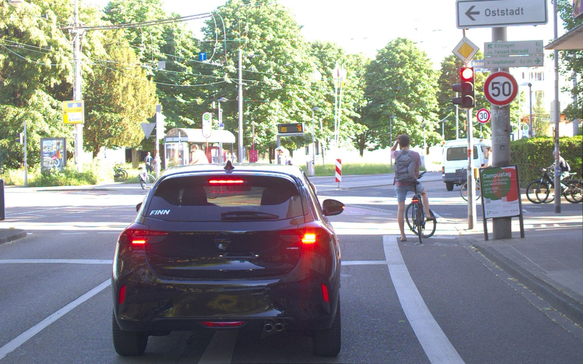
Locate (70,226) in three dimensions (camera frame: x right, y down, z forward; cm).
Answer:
(-462, 100, 2191)

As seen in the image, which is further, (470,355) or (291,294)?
(470,355)

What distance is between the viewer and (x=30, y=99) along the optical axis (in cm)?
6207

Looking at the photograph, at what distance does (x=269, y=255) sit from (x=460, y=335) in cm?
237

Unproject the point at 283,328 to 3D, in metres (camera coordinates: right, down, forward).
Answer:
(-0.04, 1.06, 7.37)

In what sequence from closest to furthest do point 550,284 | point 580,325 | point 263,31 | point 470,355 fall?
point 470,355 < point 580,325 < point 550,284 < point 263,31

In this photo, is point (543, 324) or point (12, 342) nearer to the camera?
point (12, 342)

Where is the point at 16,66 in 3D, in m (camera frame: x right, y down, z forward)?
(-15.97, -6.51, 60.93)

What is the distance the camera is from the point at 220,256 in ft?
23.7

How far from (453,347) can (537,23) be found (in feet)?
34.5

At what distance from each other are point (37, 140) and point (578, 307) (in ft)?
175

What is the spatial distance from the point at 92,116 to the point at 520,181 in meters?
28.3

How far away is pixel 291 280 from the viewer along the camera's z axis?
7298 mm

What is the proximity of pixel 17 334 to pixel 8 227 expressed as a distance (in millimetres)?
10794

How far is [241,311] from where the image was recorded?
723cm

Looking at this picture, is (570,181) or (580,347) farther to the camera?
(570,181)

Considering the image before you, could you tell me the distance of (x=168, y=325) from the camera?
286 inches

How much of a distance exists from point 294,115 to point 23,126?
79.9 feet

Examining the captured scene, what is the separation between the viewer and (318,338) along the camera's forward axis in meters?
7.58

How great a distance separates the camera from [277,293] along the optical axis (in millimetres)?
7161

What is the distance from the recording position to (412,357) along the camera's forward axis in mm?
7947

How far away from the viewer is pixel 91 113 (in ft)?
182

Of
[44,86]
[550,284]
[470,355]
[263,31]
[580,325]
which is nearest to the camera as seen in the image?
[470,355]
